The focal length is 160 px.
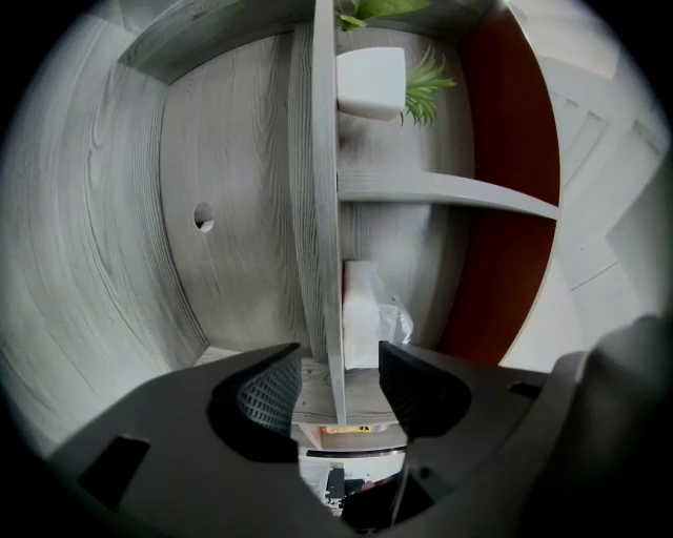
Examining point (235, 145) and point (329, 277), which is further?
point (235, 145)

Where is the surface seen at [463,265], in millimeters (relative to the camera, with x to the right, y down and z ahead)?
(210, -4, 230)

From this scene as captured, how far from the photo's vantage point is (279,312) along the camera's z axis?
272 mm

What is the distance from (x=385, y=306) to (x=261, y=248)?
201 mm

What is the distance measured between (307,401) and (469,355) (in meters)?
0.279

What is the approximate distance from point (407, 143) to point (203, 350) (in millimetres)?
583

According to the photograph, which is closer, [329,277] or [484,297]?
[329,277]

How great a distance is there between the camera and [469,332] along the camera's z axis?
0.672ft

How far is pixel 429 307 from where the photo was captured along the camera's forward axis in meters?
0.260

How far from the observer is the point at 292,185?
192 mm

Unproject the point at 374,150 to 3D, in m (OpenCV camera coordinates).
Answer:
(0.047, -0.155, 0.180)

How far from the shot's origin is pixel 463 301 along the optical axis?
9.02 inches

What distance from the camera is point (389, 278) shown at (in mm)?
244

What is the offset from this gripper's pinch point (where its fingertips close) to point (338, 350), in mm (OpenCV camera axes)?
(-9, 12, 7)

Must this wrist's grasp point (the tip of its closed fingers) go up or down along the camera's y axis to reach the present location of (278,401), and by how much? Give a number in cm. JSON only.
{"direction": "down", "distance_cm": 2.1}

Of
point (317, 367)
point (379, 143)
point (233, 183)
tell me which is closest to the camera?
point (379, 143)

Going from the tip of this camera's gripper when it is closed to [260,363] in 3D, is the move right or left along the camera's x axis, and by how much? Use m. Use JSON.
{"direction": "left", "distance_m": 0.044}

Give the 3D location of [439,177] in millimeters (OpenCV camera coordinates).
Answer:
(55, -50, 72)

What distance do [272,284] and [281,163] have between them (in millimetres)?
186

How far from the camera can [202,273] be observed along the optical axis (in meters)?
0.251

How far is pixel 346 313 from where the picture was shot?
0.132m

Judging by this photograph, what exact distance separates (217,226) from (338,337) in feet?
0.849

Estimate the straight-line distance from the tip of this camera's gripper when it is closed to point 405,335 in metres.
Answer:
0.066

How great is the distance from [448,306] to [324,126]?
1.055ft

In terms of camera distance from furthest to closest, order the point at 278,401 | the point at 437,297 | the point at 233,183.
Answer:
the point at 437,297 → the point at 233,183 → the point at 278,401

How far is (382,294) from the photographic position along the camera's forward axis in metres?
0.144

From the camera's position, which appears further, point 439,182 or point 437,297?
point 437,297
